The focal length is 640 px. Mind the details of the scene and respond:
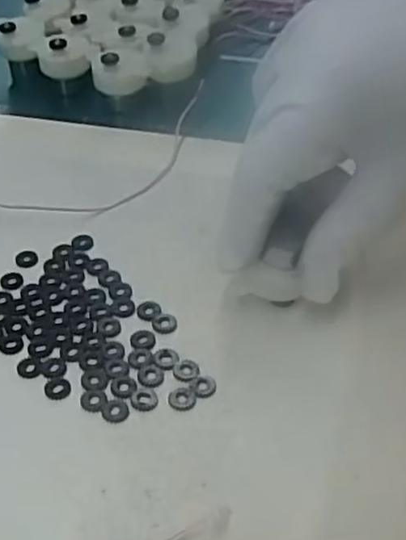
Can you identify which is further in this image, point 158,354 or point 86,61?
point 86,61

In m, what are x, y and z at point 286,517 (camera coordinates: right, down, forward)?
(0.029, 0.085, 0.212)

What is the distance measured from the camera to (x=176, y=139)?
1.259 feet

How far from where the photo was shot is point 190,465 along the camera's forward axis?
0.228m

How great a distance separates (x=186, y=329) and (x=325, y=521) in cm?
10.1

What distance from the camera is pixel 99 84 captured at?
396 millimetres

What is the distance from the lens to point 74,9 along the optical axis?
44.8 centimetres

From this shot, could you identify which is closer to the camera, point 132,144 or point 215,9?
point 132,144

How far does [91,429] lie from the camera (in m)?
0.236

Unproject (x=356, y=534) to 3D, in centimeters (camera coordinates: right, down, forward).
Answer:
(5.1, 8.8, 20.7)

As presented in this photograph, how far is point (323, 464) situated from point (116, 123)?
251 mm

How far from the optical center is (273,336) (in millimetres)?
273

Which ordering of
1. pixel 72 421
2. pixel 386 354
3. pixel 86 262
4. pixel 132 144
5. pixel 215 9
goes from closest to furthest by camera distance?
pixel 72 421 → pixel 386 354 → pixel 86 262 → pixel 132 144 → pixel 215 9

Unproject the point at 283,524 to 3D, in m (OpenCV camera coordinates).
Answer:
(0.028, 0.087, 0.210)

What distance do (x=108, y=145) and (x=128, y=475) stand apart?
0.216 metres

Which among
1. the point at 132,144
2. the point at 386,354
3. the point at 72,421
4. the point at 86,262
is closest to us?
the point at 72,421

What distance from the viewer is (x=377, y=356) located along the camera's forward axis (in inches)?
10.35

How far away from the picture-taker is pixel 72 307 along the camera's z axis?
28.5 cm

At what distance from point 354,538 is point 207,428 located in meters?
0.066

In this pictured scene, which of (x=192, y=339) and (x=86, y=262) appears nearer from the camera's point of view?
(x=192, y=339)

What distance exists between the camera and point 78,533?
20.6 cm

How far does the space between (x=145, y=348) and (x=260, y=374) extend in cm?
4.9

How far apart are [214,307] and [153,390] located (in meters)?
0.053
